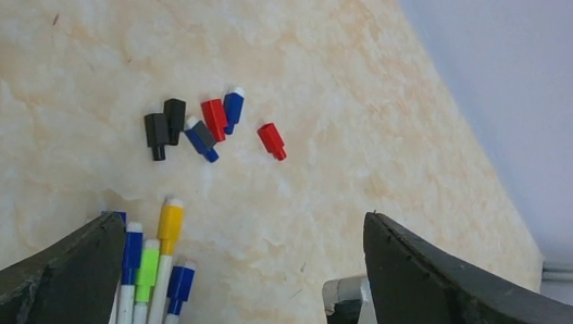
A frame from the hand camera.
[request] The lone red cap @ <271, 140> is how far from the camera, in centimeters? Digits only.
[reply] 41.4
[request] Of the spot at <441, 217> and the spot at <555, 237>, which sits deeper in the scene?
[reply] spot at <555, 237>
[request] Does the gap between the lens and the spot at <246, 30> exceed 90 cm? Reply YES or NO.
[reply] NO
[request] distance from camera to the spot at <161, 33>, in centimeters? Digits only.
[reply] 35.0
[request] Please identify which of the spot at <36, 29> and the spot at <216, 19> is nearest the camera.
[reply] spot at <36, 29>
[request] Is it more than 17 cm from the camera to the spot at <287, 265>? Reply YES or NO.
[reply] YES
